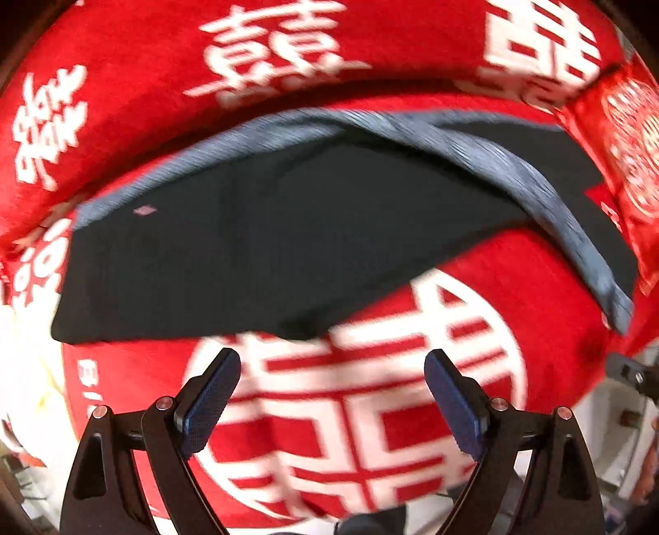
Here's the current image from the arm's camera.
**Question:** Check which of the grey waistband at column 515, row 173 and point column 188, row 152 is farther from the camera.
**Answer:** point column 188, row 152

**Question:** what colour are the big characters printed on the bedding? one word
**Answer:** white

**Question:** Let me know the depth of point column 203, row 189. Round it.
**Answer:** 24 cm

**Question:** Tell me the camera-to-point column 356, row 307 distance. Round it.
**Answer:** 20 cm

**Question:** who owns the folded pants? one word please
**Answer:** unknown

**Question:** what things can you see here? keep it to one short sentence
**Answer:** a dark garment with a grey waistband, red bedding with white characters, a shiny red item on the right, and two black gripper jaws.

